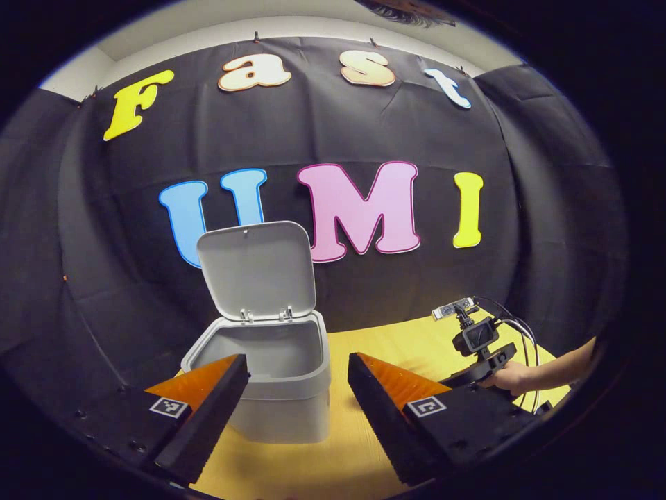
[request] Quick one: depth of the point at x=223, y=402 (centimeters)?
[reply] 7.6 cm
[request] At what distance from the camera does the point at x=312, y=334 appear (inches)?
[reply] 15.6 in
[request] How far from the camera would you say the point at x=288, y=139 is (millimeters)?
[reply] 538 mm
